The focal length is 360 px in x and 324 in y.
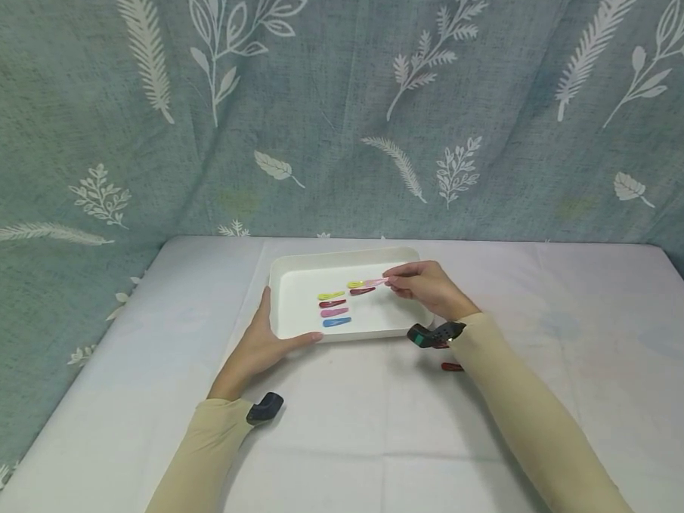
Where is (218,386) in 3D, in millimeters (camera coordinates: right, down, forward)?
(-158, 185, 490)

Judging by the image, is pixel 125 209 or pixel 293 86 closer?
pixel 293 86

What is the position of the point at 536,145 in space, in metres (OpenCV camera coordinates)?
(0.311, -0.198, 0.556)

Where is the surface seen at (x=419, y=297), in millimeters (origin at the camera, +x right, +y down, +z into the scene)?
(114, 66, 526)

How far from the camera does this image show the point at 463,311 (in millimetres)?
488

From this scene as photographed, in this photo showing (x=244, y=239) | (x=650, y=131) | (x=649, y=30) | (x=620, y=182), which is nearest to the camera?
(x=649, y=30)

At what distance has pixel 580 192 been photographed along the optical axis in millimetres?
606

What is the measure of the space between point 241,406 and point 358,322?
0.711 ft

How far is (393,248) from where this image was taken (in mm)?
685

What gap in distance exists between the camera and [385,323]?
59.4cm

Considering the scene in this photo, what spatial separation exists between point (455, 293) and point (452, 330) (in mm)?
56

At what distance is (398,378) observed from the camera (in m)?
0.547

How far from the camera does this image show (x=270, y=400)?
0.511 meters

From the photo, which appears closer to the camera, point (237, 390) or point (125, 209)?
point (237, 390)

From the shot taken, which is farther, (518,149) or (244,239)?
(244,239)

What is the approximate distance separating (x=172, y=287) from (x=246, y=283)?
0.140 m

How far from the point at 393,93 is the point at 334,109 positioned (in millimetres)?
98

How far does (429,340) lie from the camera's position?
18.96 inches

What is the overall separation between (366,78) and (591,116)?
34.2 centimetres

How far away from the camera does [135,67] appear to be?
0.475 metres

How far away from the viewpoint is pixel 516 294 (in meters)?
0.614

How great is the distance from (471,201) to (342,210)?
24.5 cm

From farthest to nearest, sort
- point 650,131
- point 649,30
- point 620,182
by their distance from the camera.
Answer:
point 620,182
point 650,131
point 649,30
